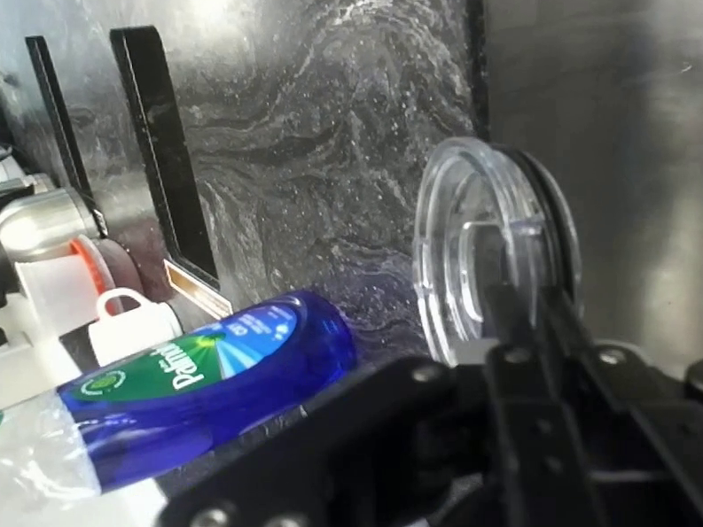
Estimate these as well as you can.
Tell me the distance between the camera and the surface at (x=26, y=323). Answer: Approximately 39.9 inches.
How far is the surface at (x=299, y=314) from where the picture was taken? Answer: Looks like 17.9 inches.
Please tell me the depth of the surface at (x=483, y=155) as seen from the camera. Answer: 8.3 inches from the camera.
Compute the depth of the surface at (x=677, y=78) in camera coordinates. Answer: Maybe 13.0 inches.
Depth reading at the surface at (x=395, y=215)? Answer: 14.1 inches from the camera.
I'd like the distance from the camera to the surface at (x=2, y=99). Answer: Its depth is about 56.0 inches.
